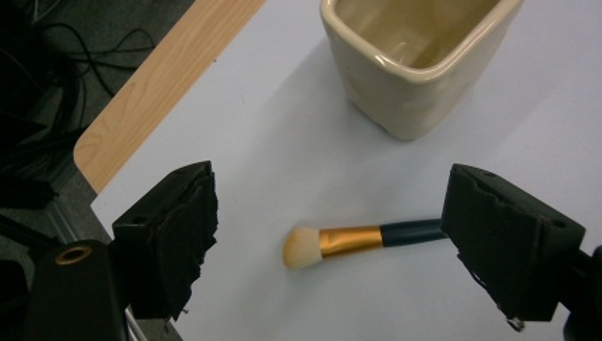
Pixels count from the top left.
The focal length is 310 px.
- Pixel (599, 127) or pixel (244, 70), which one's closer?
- pixel (599, 127)
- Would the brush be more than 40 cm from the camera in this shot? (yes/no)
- no
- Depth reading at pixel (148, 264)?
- 6.6 cm
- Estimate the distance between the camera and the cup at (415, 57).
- 25.5 cm
